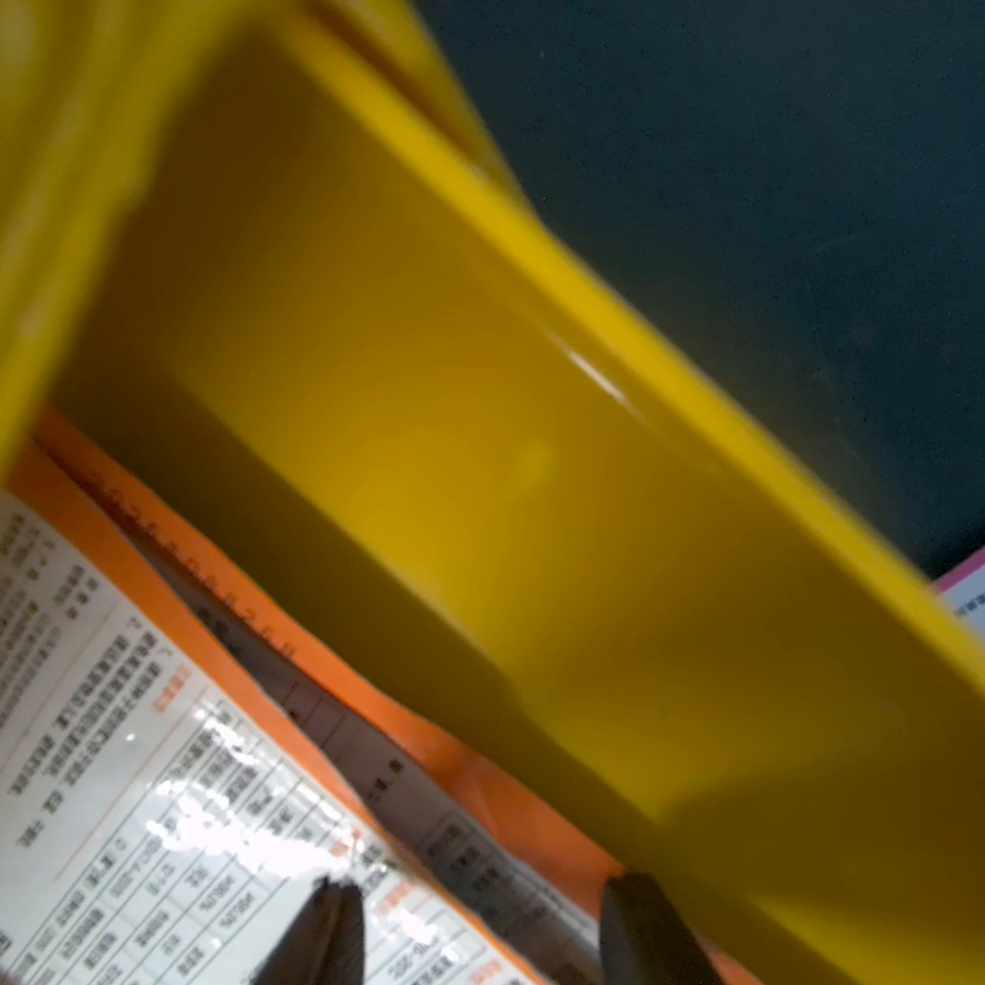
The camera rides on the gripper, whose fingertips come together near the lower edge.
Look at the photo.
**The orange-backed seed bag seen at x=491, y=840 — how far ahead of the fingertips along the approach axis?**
1.0 centimetres

